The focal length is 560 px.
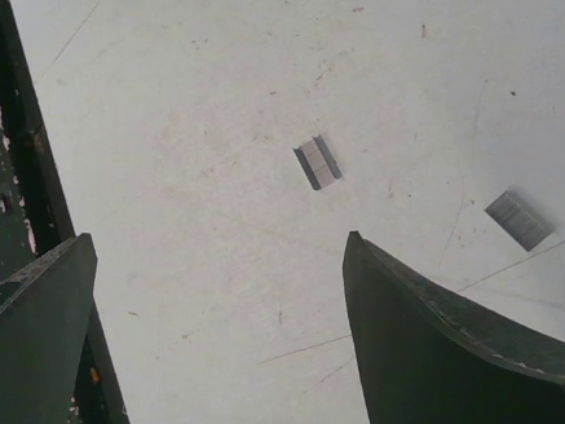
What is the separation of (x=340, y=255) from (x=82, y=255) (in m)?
0.18

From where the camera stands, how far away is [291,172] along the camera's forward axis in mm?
305

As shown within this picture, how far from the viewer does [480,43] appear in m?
0.28

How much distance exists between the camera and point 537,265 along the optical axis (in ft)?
0.85

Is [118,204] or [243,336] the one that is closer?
[243,336]

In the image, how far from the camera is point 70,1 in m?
0.38

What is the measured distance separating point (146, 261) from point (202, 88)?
0.361 ft

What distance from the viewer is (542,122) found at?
26.3 cm

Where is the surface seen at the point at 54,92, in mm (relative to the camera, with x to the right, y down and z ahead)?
(-160, -84, 374)

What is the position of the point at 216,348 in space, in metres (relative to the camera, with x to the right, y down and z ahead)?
(-0.038, 0.076, 0.313)

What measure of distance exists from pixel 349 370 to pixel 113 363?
15.1 centimetres

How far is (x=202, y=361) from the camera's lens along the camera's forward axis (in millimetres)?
315

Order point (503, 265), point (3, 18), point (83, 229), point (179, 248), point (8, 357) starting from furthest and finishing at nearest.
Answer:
point (3, 18) > point (83, 229) > point (179, 248) > point (503, 265) > point (8, 357)

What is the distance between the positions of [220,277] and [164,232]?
4.6 cm

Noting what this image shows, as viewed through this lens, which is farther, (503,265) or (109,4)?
(109,4)

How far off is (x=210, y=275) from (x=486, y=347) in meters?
0.25

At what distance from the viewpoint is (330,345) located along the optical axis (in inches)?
11.41

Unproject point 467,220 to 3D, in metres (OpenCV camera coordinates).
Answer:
(0.085, 0.004, 0.271)

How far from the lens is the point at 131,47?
1.155 ft

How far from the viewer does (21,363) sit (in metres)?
0.09

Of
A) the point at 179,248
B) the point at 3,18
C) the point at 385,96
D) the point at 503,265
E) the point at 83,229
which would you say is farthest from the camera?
the point at 3,18

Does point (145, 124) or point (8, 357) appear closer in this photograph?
point (8, 357)

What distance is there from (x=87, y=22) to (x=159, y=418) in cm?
26.2
